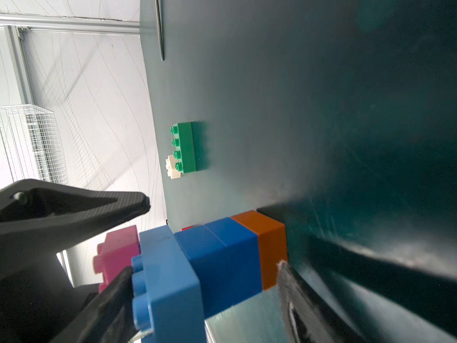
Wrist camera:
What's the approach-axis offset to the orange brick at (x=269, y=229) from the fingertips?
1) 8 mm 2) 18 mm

2)

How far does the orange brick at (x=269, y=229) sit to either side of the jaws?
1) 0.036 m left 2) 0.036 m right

2)

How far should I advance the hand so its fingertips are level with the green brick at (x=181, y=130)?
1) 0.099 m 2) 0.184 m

2)

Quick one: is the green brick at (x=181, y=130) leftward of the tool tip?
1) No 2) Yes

2)

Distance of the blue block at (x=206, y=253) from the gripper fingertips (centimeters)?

1.3 cm

